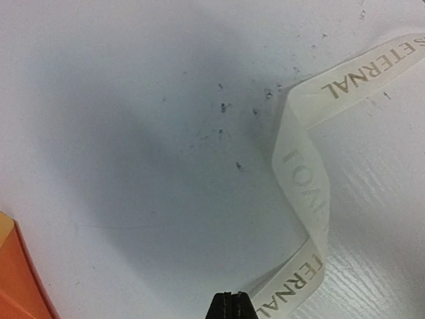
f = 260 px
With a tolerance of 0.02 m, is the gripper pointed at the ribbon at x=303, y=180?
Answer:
No.
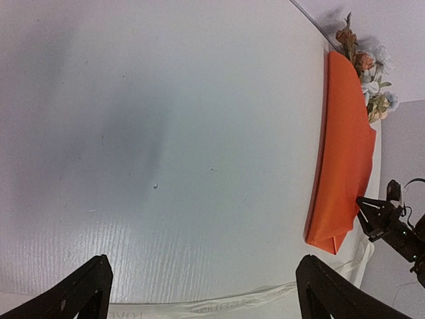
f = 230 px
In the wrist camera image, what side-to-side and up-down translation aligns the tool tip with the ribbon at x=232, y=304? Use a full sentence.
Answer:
The horizontal and vertical correction to target the ribbon at x=232, y=304 is 0.032 m to the right and 0.185 m down.
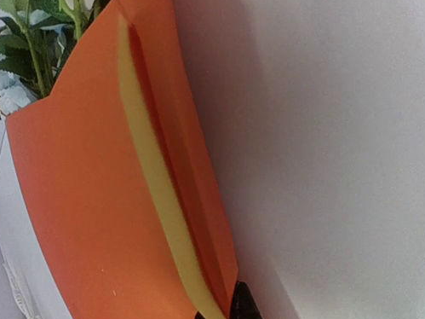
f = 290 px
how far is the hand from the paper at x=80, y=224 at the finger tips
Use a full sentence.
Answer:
From the fingertips, the distance to the paper at x=80, y=224 comes to 0.095 m.
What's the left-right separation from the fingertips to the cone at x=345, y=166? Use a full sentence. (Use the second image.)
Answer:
The left-right offset of the cone at x=345, y=166 with respect to the end effector is 0.237 m to the right.
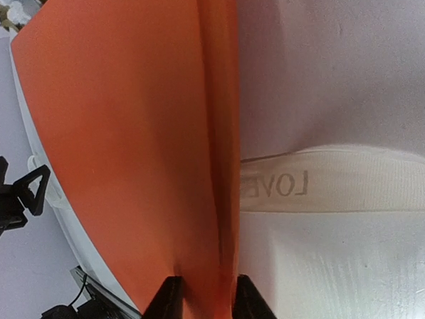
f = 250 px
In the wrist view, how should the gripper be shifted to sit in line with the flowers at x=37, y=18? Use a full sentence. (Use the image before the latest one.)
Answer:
To aim the arm at the flowers at x=37, y=18, jog it 0.121 m to the left and 0.094 m up.
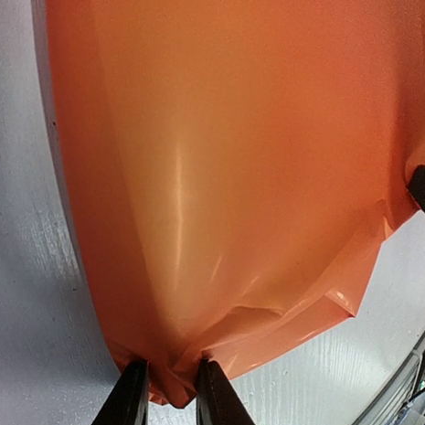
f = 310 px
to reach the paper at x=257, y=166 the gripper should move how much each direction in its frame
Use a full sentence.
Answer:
Along the gripper's own axes, the paper at x=257, y=166 is offset from the fingertips by 0.027 m to the right, 0.057 m up and 0.038 m forward.
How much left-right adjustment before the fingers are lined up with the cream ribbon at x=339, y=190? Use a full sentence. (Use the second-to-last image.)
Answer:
In the left-right direction, the cream ribbon at x=339, y=190 is displaced from the claw by 0.049 m to the right.
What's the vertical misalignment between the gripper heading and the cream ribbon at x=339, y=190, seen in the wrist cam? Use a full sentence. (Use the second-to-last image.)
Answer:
On the wrist cam picture, the cream ribbon at x=339, y=190 is away from where the fingers aim, vertically, by 0.040 m up.
